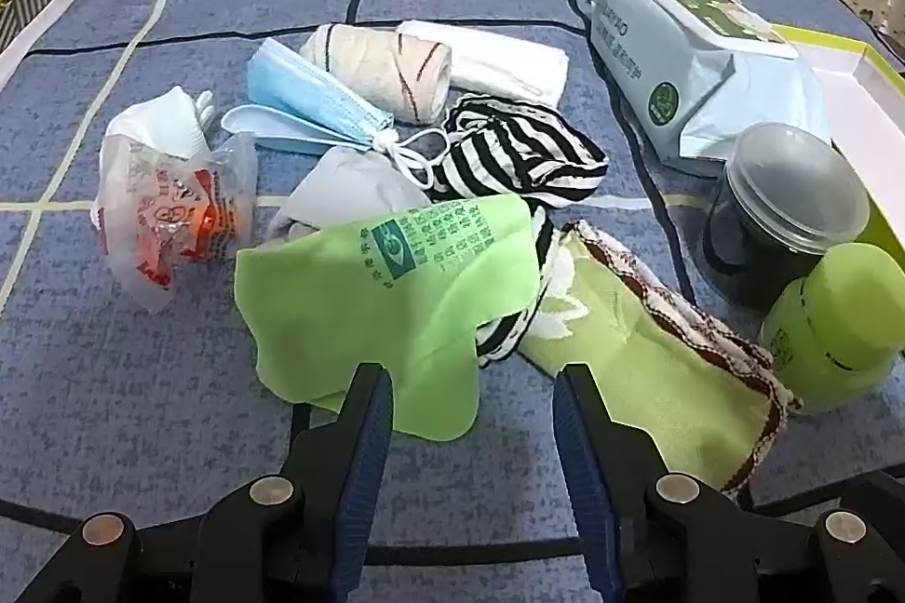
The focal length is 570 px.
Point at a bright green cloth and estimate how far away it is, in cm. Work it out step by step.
Position in the image: (401, 288)
Edges: (256, 363), (534, 301)
Size in pixels = √((534 - 256)² + (363 - 301)²) = 285 px
Actual size ≈ 9.5 cm
Depth = focal length · actual size / size in pixels = 570 · 9.5 / 285 = 19.0 cm
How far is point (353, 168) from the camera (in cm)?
21.5
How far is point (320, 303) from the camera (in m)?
0.171
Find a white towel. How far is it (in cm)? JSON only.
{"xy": [489, 62], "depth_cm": 31.6}
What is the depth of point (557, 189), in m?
0.236
